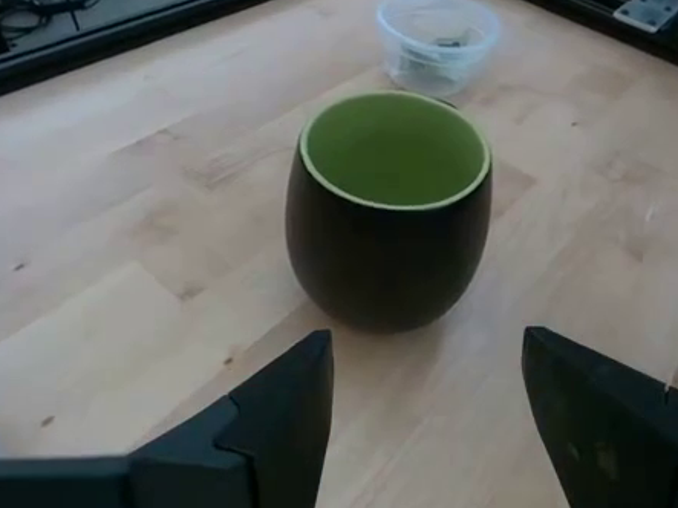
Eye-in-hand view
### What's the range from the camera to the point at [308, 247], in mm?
approx. 231 millimetres

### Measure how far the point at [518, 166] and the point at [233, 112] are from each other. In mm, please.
approx. 229 millimetres

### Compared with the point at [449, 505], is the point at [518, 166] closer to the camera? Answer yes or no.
no

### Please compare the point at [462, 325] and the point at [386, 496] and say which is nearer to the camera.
the point at [386, 496]

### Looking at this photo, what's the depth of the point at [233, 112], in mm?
approx. 403 millimetres

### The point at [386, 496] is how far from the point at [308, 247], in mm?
approx. 120 millimetres

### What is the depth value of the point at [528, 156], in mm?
approx. 386 millimetres

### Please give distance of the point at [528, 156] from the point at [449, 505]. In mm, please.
approx. 273 millimetres

